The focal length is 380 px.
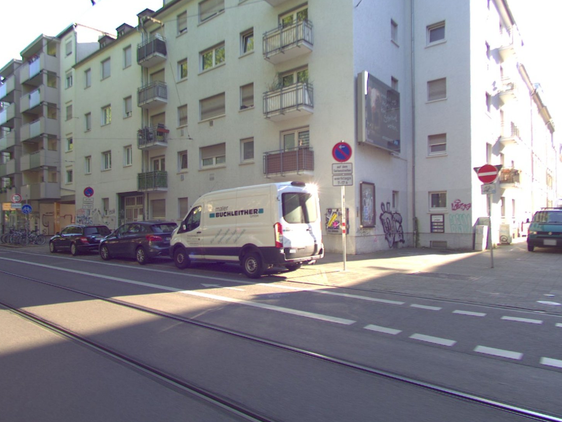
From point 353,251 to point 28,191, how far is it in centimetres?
3258

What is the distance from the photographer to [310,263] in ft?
33.8

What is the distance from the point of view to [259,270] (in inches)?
400

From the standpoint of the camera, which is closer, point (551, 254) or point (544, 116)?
point (551, 254)

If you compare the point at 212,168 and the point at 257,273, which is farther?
the point at 212,168

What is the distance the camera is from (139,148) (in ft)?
79.2

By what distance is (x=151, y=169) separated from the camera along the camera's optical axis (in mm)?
24872

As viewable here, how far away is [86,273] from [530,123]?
39.6 meters

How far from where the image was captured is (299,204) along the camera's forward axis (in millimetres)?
11595

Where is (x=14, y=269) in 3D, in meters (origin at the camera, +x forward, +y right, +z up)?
(12.30, -8.96, -1.90)

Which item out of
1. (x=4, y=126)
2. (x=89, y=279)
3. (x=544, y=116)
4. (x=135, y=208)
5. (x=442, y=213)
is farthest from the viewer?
(x=544, y=116)

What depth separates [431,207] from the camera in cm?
1988

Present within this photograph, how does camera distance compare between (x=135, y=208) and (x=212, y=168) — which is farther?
(x=135, y=208)

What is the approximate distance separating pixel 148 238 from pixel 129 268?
46.9 inches

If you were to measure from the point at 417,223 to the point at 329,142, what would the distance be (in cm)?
696

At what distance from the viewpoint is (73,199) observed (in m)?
31.8

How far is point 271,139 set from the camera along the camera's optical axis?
18375mm

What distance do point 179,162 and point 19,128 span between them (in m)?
25.7

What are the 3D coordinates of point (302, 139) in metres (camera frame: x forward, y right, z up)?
(17.64, 0.97, 3.16)

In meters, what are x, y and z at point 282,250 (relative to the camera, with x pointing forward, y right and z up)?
(9.79, 0.02, -0.97)

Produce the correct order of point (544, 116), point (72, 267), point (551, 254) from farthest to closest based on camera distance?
point (544, 116) → point (551, 254) → point (72, 267)

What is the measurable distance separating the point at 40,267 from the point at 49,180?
26.2 meters

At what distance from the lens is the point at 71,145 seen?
3441 centimetres
